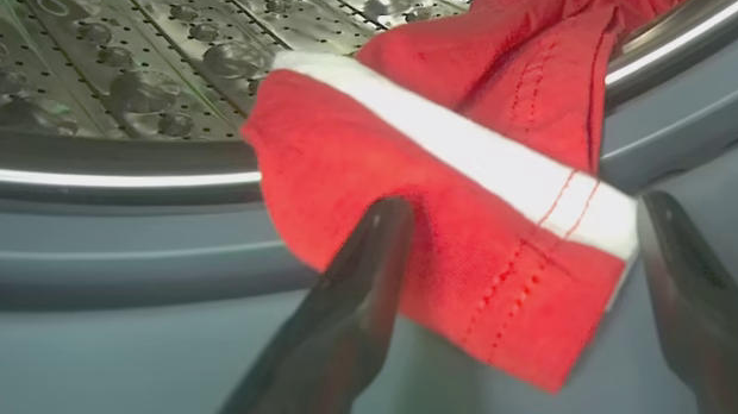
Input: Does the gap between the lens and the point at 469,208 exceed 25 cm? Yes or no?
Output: No
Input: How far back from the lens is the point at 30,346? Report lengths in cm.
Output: 12.8 cm
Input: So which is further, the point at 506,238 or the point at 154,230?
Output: The point at 154,230
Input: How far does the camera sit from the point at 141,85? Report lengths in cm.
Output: 29.1 cm
